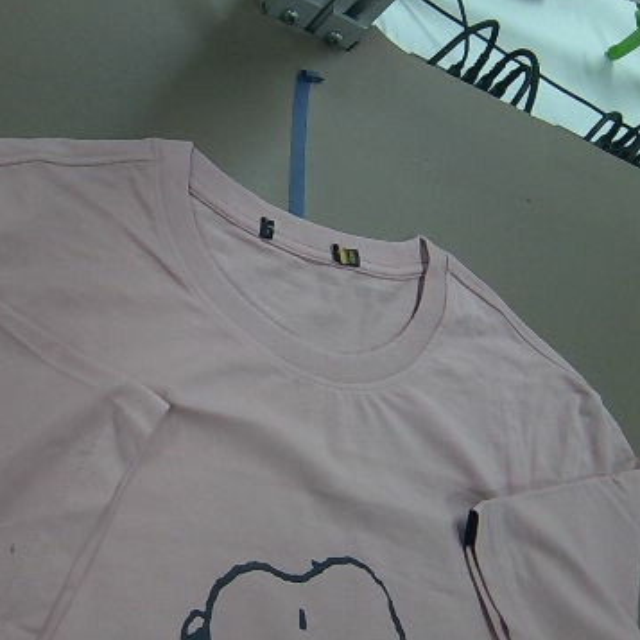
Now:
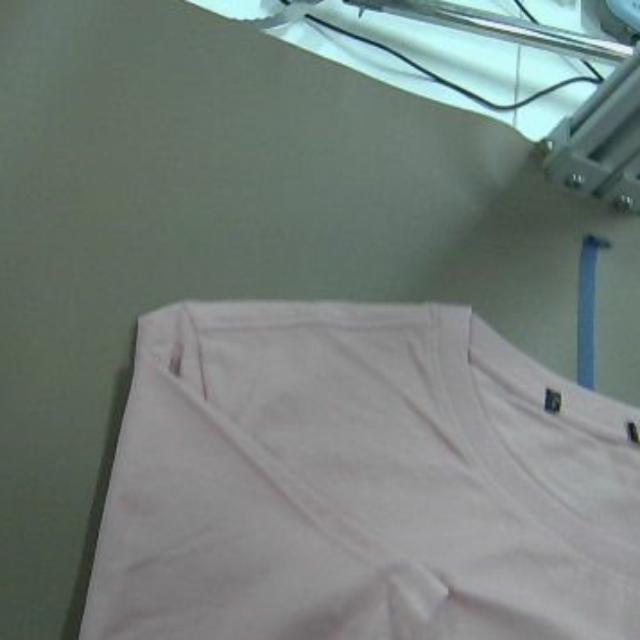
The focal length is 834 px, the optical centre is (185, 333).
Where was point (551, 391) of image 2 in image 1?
[265, 220]
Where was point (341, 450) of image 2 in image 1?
[65, 285]
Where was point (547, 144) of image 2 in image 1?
out of view
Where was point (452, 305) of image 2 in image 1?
[173, 140]
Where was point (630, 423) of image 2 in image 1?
[334, 246]
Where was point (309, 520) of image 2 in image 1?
[34, 355]
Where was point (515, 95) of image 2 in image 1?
out of view
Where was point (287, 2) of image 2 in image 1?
out of view
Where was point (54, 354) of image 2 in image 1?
out of view
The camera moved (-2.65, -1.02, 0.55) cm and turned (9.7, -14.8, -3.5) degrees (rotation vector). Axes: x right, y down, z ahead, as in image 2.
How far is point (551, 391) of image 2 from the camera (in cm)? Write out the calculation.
Match in image 1: (265, 220)
Lens distortion: small
Without the rotation = (265, 220) rotated by (-9.7, 14.8, 3.5) degrees = (495, 372)
Disparity in x = 495 − 551 = -56 px
Pixels from centre = 495 − 185 = 310 px
Depth = (focal length × move right − pixels from centre × move ahead) ÷ disparity = (834 × (-2.65) − 310 × 0.55) ÷ (-56) = (-2210.1 − 170.5) ÷ (-56) = -2380.6 ÷ (-56) = 42.5 cm
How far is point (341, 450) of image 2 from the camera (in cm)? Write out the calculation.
Match in image 1: (65, 285)
Lens distortion: small
Without the rotation = (65, 285) rotated by (-9.7, 14.8, 3.5) degrees = (281, 427)
Disparity in x = 281 − 341 = -60 px
Pixels from centre = 281 − 185 = 96 px
Depth = (focal length × move right − pixels from centre × move ahead) ÷ disparity = (834 × (-2.65) − 96 × 0.55) ÷ (-60) = (-2210.1 − 52.8) ÷ (-60) = -2262.9 ÷ (-60) = 37.7 cm
